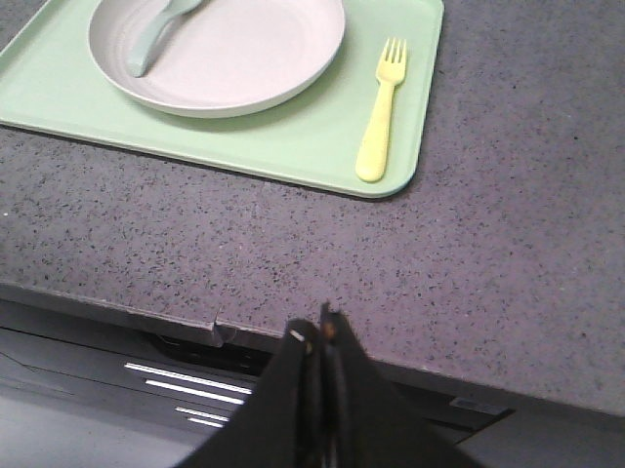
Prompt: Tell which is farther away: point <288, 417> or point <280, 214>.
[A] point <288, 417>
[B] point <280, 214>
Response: [B]

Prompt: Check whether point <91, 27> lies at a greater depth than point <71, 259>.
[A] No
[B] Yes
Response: [B]

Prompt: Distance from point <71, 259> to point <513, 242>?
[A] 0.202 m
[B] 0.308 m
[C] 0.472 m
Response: [B]

